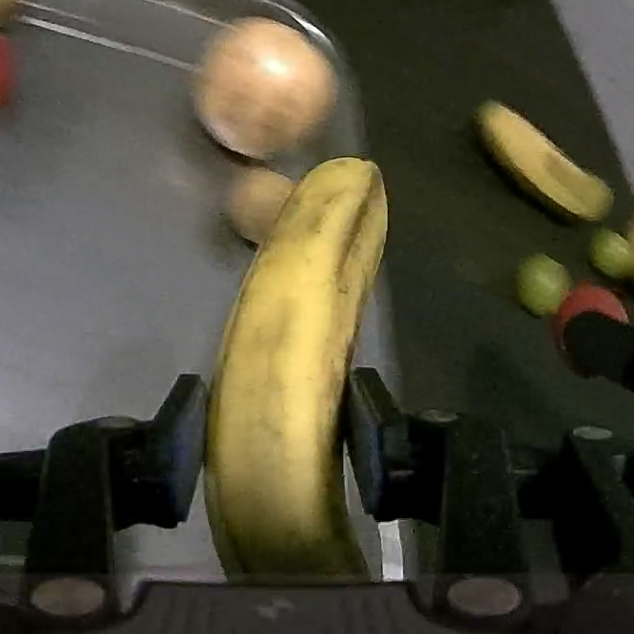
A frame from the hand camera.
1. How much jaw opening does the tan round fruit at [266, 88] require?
5.4 centimetres
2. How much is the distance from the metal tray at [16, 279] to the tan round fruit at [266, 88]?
11.5 centimetres
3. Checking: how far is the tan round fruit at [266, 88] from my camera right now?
26.5 centimetres
